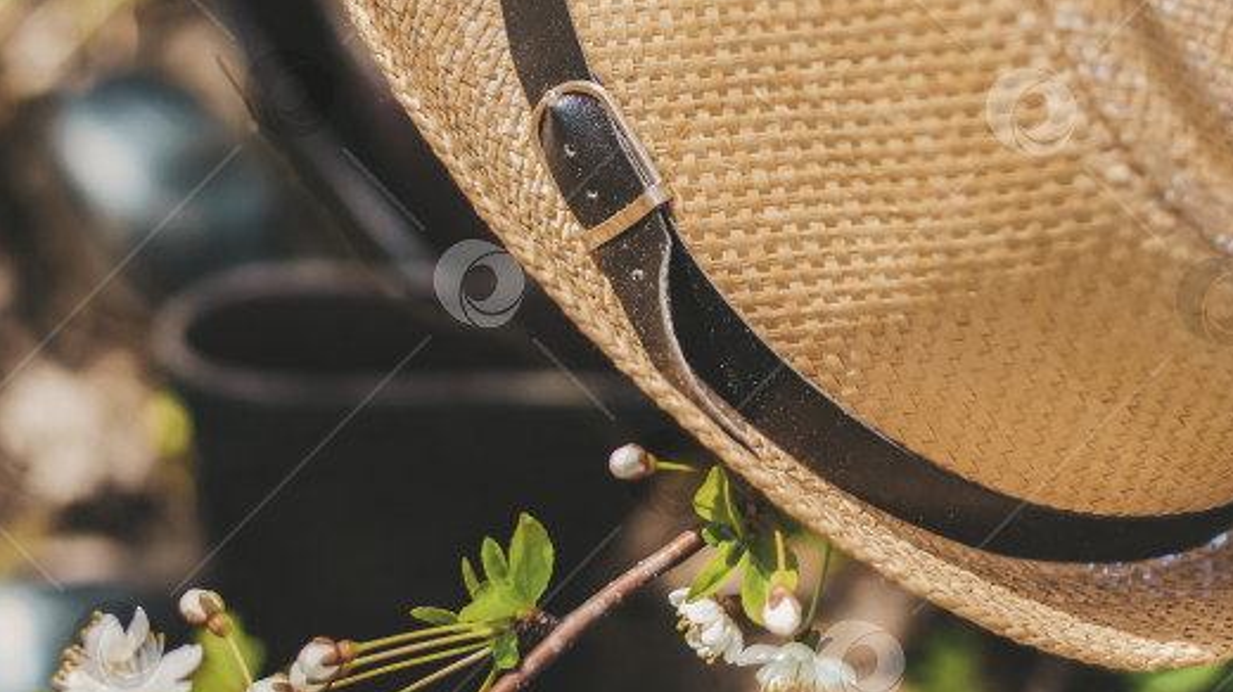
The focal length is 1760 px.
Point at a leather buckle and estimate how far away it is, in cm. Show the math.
Location: (596, 162)
Edges: (556, 86), (631, 226)
Apparent size = √((631 − 556)² + (226 − 86)²) = 159 px
Actual size ≈ 2.6 cm
Distance from the camera = focal length × actual size ÷ apparent size = 1760 × 2.6 ÷ 159 = 28.8 cm
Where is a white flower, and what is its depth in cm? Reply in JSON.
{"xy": [119, 681], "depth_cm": 29.8}
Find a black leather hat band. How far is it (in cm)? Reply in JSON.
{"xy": [643, 195], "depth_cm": 28.6}
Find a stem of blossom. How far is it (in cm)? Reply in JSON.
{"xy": [409, 688], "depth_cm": 29.2}
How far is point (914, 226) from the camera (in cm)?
26.8
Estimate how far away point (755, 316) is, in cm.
28.9
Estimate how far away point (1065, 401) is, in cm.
28.1
